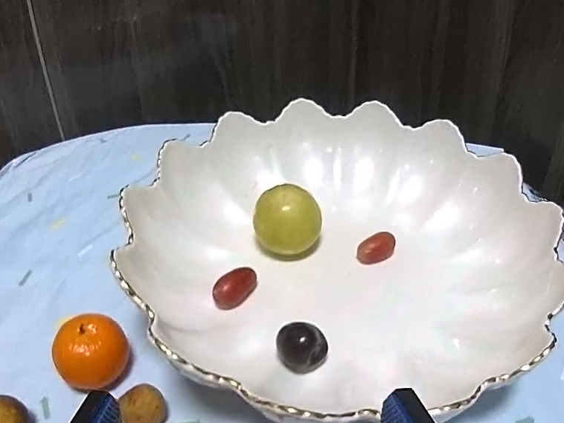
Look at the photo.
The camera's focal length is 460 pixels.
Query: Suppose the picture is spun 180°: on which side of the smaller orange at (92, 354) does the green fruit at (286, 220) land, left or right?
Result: Left.
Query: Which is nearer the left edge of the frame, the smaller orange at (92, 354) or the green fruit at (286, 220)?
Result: The smaller orange.
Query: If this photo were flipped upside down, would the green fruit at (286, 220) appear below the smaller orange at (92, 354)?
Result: Yes.
